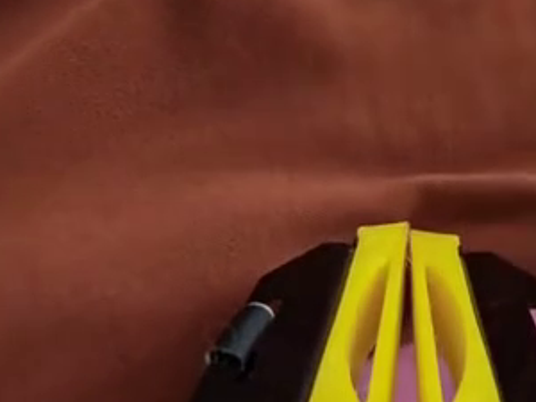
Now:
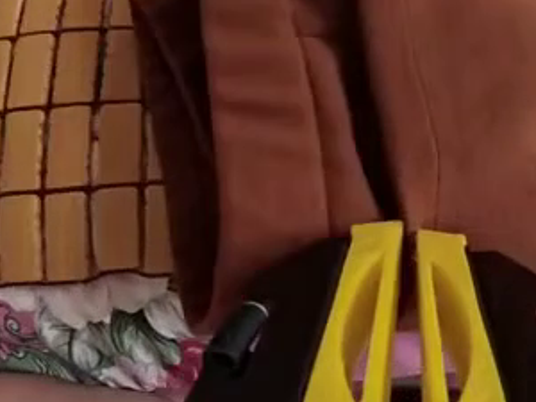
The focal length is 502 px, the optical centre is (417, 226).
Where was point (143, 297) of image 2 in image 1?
out of view
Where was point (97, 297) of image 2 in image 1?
out of view
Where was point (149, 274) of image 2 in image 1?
out of view
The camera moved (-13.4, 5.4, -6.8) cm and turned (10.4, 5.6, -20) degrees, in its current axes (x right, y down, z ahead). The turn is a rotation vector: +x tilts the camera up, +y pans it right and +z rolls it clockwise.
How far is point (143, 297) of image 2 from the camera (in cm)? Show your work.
Match in image 1: out of view, so can't triangulate
Depth ≈ 18.4 cm
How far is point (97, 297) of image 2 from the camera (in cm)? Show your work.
Match in image 1: out of view, so can't triangulate
Depth ≈ 17.9 cm
